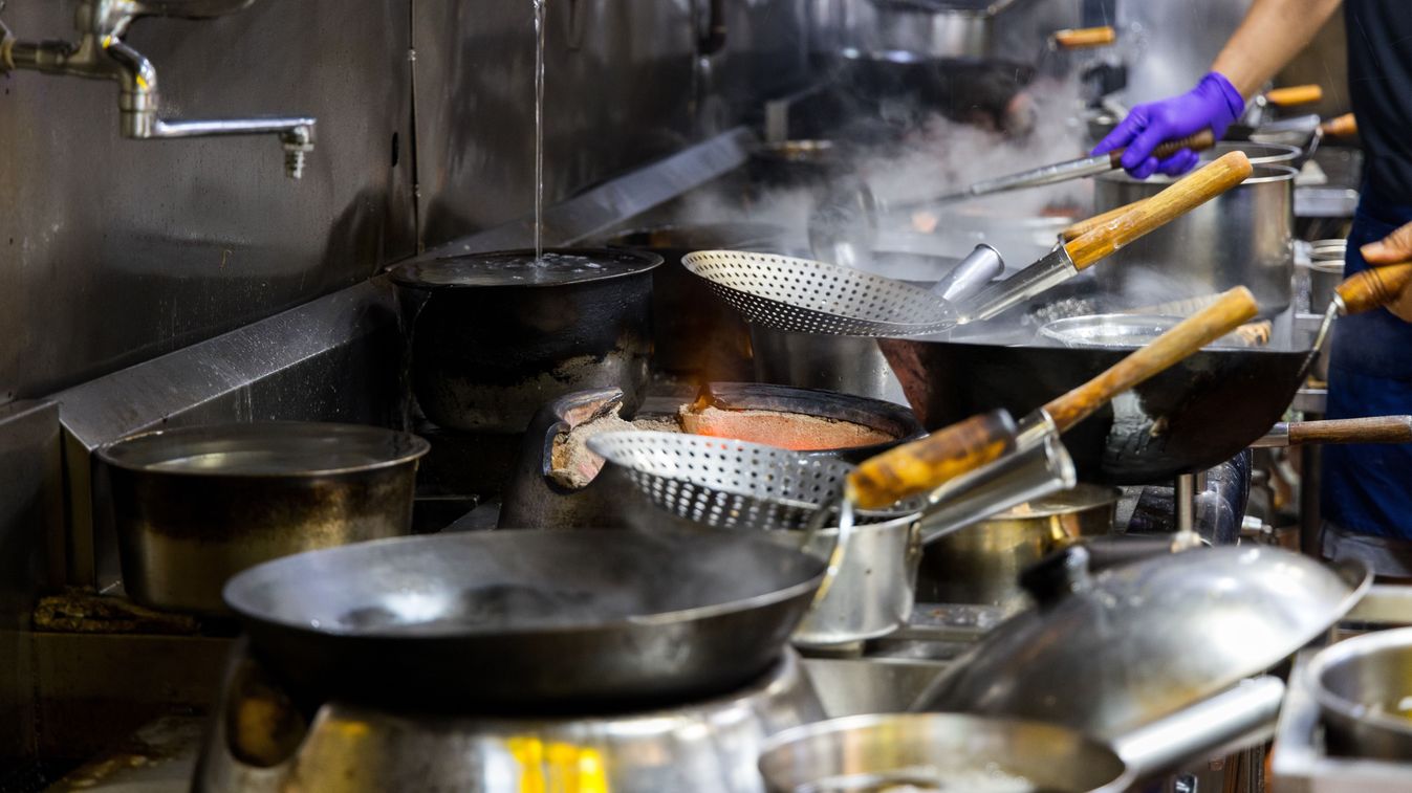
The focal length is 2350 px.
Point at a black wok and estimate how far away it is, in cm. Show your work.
Pixel: (525, 618)
Endpoints: (246, 626), (805, 610)
Apparent size = sqrt((805 - 246)^2 + (626 - 610)^2) = 559 px
True size: about 38.1 cm
Depth = focal length * true size / apparent size = 2350 * 38.1 / 559 = 160.2 cm
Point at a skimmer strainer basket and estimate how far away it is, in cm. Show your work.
Pixel: (731, 479)
Endpoints: (589, 447), (919, 509)
Apparent size = sqrt((919 - 589)^2 + (509 - 447)^2) = 336 px
True size: about 27.2 cm
Depth = focal length * true size / apparent size = 2350 * 27.2 / 336 = 190.2 cm
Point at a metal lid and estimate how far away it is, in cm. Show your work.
Pixel: (1150, 637)
Endpoints: (916, 708), (1370, 577)
Apparent size = sqrt((1370 - 916)^2 + (708 - 577)^2) = 473 px
True size: about 31.8 cm
Depth = focal length * true size / apparent size = 2350 * 31.8 / 473 = 158.0 cm
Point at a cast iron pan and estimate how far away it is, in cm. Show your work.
Pixel: (1122, 427)
Endpoints: (897, 373), (1278, 415)
Apparent size = sqrt((1278 - 897)^2 + (415 - 373)^2) = 383 px
True size: about 33.2 cm
Depth = focal length * true size / apparent size = 2350 * 33.2 / 383 = 203.7 cm
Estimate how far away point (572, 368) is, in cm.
241.6
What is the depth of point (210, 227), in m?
2.33
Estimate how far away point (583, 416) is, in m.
2.17
